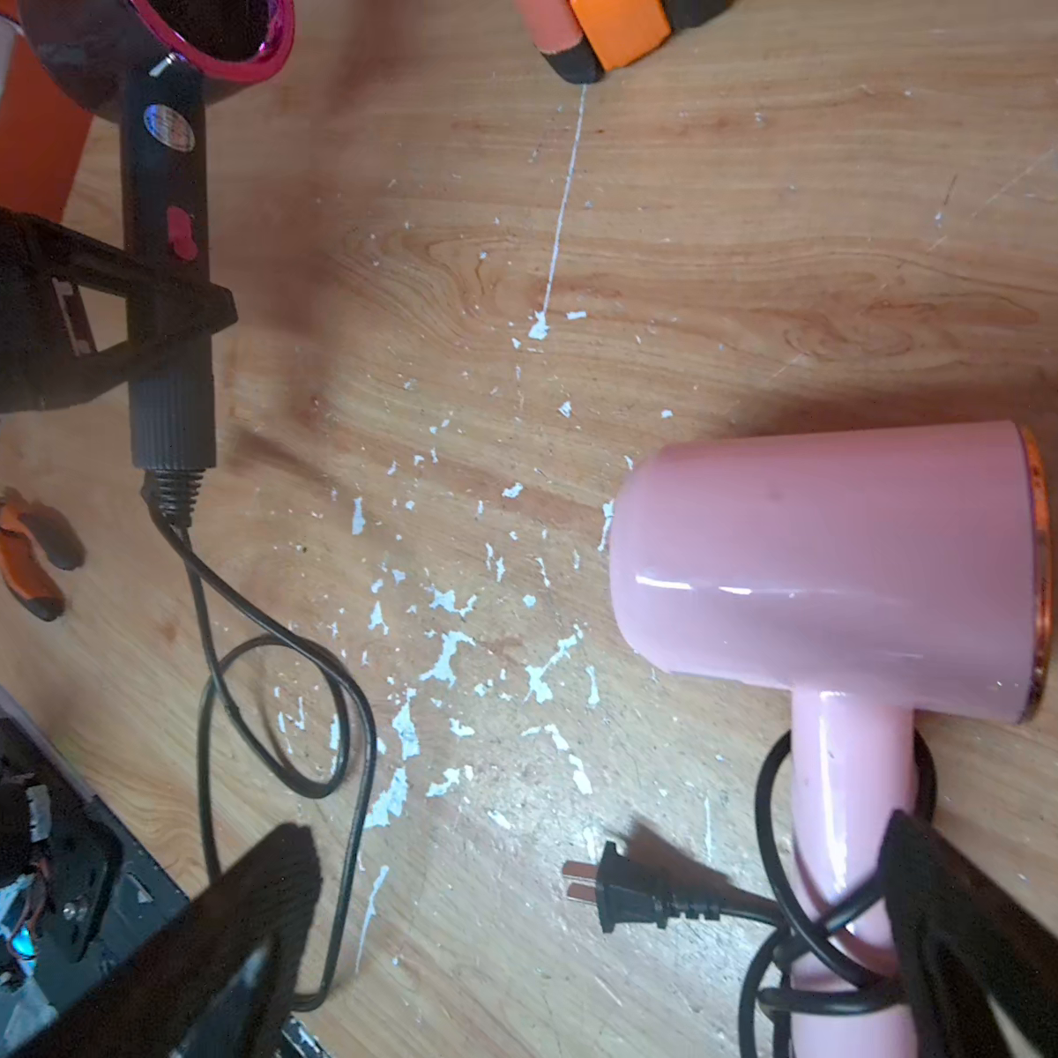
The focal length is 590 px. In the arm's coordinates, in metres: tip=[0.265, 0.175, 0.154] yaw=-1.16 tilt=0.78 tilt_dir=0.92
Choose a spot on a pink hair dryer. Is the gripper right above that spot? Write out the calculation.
Pink hair dryer: pixel (834, 567)
Going straight down, the gripper lands at: (770, 737)
Error right in the picture ≈ 0.031 m
Error up in the picture ≈ 0.050 m
Picture right, in the arm's axes = (cos(yaw), sin(yaw)) = (cos(-1.16), sin(-1.16)) = (0.399, -0.917)
Picture up, in the arm's axes = (-sin(yaw), cos(yaw)) = (0.917, 0.399)
Move = error right × picture right + error up × picture up = 0.031 × (0.399, -0.917) + 0.050 × (0.917, 0.399) = (0.058, -0.008) m
New position = tip + move = (0.265, 0.175) + (0.058, -0.008) = (0.323, 0.167) m
Distance to move = √(0.058² + (-0.008)²) = 0.059 m
Lined up (within 0.02 m)? 0.059 ≥ 0.02, so no
